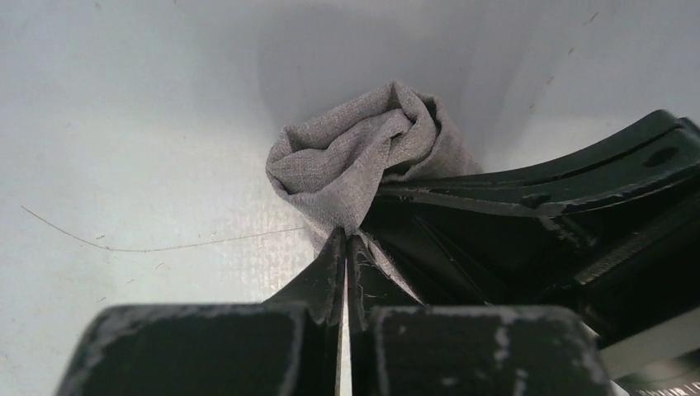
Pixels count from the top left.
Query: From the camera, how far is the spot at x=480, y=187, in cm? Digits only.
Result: 13.2
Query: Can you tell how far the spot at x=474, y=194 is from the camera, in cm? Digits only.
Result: 12.8
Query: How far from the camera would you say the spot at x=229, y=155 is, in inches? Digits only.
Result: 6.1
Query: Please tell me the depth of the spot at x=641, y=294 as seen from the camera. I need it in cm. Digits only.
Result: 9.7
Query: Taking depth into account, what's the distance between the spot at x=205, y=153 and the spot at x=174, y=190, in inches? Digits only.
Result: 0.9
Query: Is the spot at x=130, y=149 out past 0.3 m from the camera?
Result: No.
